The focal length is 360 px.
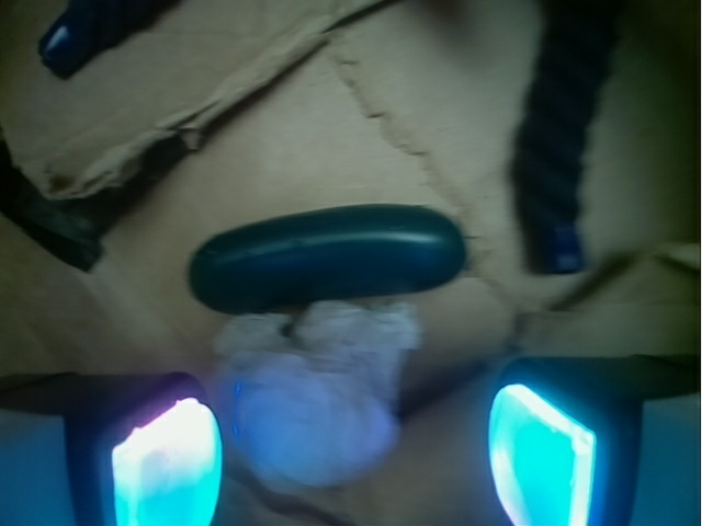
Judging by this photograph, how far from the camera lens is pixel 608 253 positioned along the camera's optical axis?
0.10 m

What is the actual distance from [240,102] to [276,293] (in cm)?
5.9

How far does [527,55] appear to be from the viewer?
0.10 m

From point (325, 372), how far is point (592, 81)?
10.1cm

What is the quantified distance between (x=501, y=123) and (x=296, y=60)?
6.4 centimetres

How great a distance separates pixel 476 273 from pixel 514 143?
4.1cm

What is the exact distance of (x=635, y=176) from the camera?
10.2 cm

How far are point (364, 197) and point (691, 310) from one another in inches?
4.01

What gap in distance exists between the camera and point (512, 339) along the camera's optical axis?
0.11 metres

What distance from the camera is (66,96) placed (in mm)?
102

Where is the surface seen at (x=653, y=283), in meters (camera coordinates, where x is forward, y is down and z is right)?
(0.092, 0.004, 0.088)

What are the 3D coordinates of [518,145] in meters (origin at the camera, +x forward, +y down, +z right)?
(0.105, -0.037, 0.055)

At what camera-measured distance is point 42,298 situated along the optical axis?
104 millimetres

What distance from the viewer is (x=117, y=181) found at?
8.8 cm

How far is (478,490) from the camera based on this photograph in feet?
0.37

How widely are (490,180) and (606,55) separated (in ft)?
0.14

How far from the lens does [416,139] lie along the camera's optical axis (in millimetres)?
108

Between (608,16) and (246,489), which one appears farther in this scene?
(246,489)

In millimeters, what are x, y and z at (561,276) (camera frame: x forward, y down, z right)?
(108, 3, 70)
